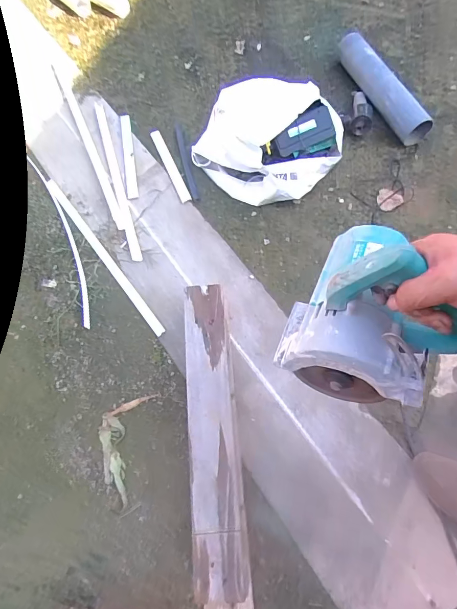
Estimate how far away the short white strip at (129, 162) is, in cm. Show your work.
Edges: (124, 115), (133, 199)
Physical size ≈ 25.9 cm
Size in the image = √((133 - 124)² + (199 - 115)²) = 84 px
Focal length ≈ 380 px
Distance = focal length × physical size / size in the image = 380 × 25.9 / 84 = 117.2 cm
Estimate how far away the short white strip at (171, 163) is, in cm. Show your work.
Edges: (153, 131), (187, 202)
Physical size ≈ 23.4 cm
Size in the image = √((187 - 153)² + (202 - 131)²) = 79 px
Distance = focal length × physical size / size in the image = 380 × 23.4 / 79 = 112.6 cm
